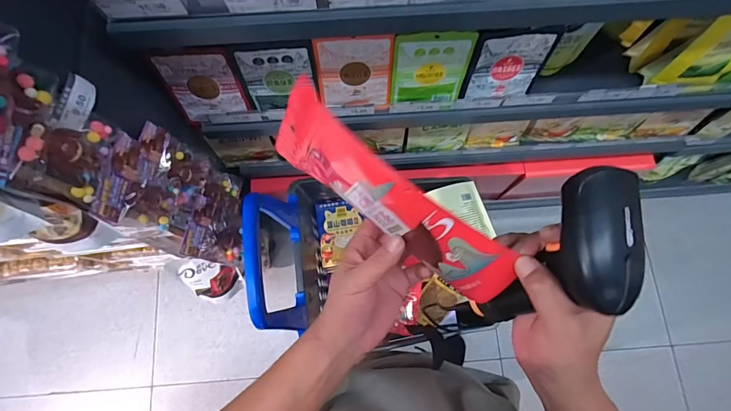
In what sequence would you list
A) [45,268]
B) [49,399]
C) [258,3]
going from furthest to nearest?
[49,399] → [45,268] → [258,3]

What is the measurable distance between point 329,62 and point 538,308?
0.537 metres

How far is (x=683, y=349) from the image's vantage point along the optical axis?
1.550 metres

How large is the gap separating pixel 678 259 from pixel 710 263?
3.90 inches

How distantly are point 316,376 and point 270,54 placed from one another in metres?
0.503

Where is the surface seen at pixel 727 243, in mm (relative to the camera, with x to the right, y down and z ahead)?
(1407, 148, 1525)

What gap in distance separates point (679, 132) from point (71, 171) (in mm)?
1258

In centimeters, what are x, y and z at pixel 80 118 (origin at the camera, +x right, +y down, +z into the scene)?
(-34.2, -10.5, 47.1)

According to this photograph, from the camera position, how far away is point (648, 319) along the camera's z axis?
1338 millimetres

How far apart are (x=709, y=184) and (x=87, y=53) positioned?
176.6cm

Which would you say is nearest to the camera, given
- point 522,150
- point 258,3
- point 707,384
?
point 258,3

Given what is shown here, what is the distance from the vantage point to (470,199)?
3.166 ft

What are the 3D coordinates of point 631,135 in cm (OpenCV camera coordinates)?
(68.1, -18.0, 100.5)

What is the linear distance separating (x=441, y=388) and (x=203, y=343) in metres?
1.213

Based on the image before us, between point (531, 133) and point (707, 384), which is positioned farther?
point (707, 384)

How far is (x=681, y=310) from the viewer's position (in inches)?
60.78

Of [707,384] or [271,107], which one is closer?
[271,107]

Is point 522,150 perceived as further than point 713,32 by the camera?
Yes

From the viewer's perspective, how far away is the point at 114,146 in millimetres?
532

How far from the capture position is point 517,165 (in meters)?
1.085

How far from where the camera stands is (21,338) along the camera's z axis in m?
1.343

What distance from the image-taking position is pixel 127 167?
0.571 meters

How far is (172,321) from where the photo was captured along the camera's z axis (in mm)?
1376
